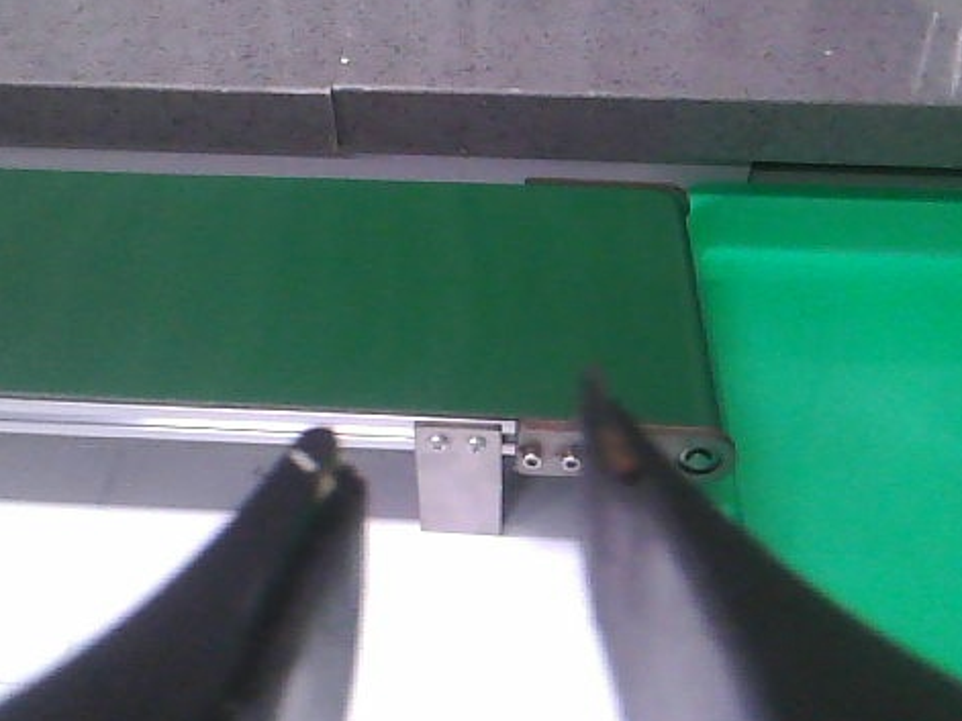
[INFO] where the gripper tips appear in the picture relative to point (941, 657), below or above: above
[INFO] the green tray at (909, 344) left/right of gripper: right
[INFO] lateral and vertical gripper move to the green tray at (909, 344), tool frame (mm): right: 224, down: 164
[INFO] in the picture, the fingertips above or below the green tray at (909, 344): below
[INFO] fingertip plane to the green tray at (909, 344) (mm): 352
